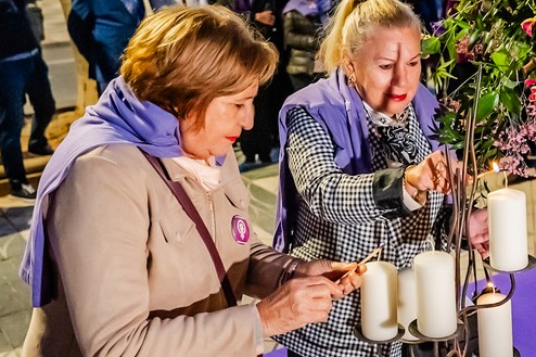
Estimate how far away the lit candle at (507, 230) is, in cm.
165.0
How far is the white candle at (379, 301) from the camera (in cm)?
166.1
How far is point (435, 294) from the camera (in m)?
1.538
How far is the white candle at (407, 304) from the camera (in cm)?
167.0
